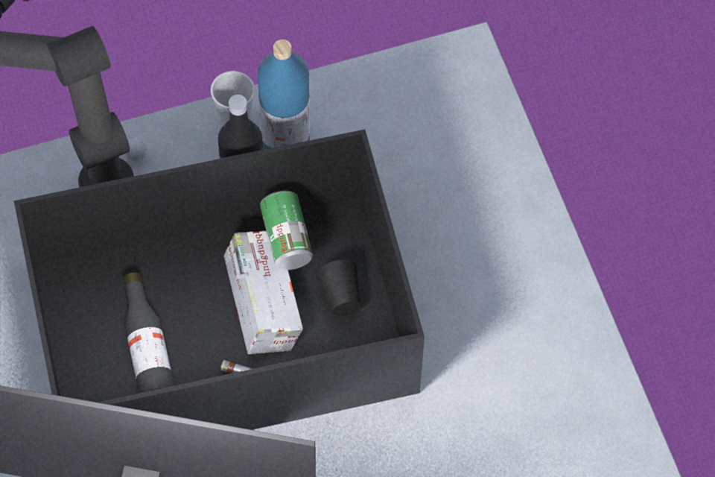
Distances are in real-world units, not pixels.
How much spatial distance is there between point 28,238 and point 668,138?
177.2 centimetres

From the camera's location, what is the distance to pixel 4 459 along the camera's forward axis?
353.5 cm

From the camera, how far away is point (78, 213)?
3817mm

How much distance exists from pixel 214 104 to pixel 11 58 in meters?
0.488

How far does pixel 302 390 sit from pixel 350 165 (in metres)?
0.430

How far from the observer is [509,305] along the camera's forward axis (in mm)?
3910

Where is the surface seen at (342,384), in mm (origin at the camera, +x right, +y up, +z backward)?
(-25, -241, -3722)

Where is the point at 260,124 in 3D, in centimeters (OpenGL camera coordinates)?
(-17.2, 20.0, -399.1)

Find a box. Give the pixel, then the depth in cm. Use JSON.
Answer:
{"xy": [262, 295], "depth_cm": 381.2}

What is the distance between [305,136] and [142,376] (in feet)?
1.765

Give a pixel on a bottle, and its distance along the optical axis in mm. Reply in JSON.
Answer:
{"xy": [284, 97], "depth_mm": 3844}

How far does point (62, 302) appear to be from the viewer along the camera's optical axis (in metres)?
3.900

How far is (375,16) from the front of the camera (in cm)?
522.5

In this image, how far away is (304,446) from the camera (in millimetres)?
3264

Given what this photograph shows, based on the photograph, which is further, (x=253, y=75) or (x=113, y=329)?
(x=253, y=75)

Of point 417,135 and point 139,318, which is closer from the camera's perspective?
point 139,318

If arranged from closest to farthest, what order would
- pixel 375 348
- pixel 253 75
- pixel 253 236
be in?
pixel 375 348 < pixel 253 236 < pixel 253 75

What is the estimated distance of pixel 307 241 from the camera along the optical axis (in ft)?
12.558

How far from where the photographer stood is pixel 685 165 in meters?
5.044
